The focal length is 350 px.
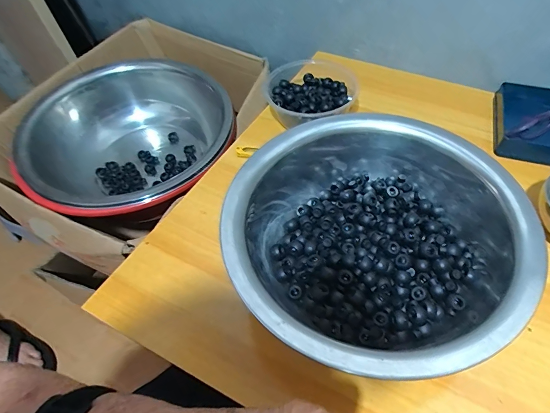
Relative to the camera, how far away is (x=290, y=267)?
38.5cm

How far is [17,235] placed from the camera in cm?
104.6

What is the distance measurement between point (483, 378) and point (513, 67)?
479mm

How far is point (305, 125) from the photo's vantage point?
1.365 ft

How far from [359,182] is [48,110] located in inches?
21.46

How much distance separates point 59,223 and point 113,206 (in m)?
0.079

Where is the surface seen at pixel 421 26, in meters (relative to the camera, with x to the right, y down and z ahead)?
(0.248, -0.303, 0.576)

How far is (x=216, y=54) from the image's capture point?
0.778m

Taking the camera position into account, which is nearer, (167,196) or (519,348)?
(519,348)

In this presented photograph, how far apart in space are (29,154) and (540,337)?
0.719 m

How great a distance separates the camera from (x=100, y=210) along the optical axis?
1.677 feet

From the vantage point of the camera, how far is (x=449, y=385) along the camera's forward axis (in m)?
0.312

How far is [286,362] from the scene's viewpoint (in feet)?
1.171

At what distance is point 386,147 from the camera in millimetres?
427

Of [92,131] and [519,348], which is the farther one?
[92,131]

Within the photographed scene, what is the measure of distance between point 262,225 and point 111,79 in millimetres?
485

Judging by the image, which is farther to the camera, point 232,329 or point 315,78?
point 315,78

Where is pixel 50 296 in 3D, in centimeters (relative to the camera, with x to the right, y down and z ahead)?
(-56.9, 23.1, 96.0)

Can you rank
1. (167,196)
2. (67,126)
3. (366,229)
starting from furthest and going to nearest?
1. (67,126)
2. (167,196)
3. (366,229)

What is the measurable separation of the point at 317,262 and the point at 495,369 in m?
0.197

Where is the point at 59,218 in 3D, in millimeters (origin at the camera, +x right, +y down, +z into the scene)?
(-291, 16, 511)

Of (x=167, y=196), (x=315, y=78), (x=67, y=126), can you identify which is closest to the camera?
(x=167, y=196)

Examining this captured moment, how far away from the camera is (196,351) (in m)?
0.366
